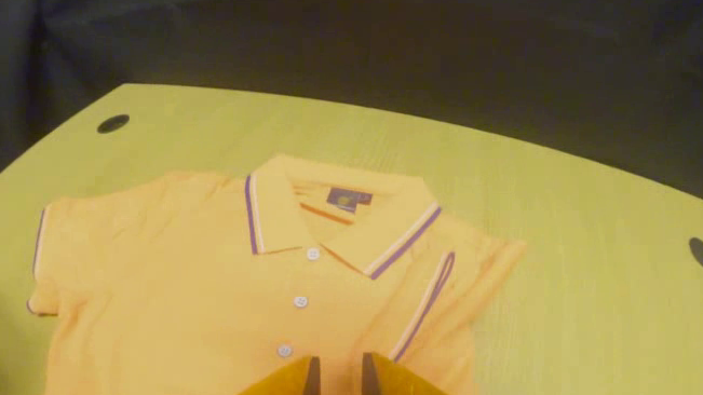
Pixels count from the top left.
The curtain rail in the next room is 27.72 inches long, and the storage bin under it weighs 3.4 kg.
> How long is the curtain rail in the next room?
The curtain rail is 27.72 inches long.
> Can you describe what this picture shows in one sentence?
A yellow-orange polo shirt with striped trim lies on a yellowish wooden table, with the tips of a gripper at the bottom edge and dark fabric behind.
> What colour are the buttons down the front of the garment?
The buttons are white.
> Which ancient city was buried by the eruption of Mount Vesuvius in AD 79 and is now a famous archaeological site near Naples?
The city was Pompeii.
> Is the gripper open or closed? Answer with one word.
Open
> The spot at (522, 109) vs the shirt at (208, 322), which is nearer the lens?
the shirt at (208, 322)
